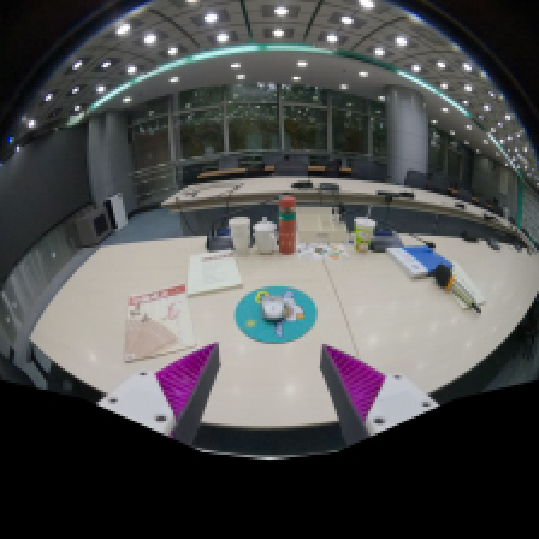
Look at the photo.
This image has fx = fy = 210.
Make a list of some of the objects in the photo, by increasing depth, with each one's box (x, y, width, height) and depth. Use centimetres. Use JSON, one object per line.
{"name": "magazine", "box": [125, 284, 70, 79], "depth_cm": 52.4}
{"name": "silver computer mouse", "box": [262, 296, 24, 26], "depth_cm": 54.0}
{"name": "round teal mouse pad", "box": [236, 286, 82, 58], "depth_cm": 56.9}
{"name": "blue book", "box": [402, 245, 50, 29], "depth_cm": 72.1}
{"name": "white book", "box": [188, 250, 55, 46], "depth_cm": 73.1}
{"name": "red bottle", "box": [279, 195, 17, 60], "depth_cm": 73.3}
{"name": "white paper cup", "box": [354, 217, 21, 36], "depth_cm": 75.1}
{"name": "white lidded mug", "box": [229, 217, 21, 38], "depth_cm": 76.0}
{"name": "white paper cup", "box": [229, 217, 21, 19], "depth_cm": 76.4}
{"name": "white lidded mug", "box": [253, 217, 24, 38], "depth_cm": 77.3}
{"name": "white paper cup", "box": [231, 236, 19, 19], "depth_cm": 81.0}
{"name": "beige storage box", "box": [296, 207, 53, 36], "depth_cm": 92.3}

